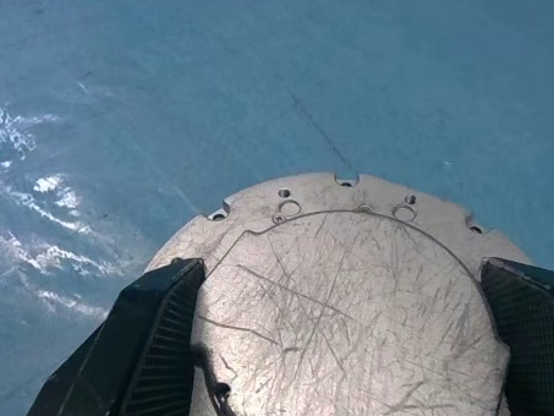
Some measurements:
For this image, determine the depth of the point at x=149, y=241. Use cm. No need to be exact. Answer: 15 centimeters
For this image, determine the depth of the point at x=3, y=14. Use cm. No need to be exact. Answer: 22 centimeters
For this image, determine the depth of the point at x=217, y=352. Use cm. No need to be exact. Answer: 9 centimeters
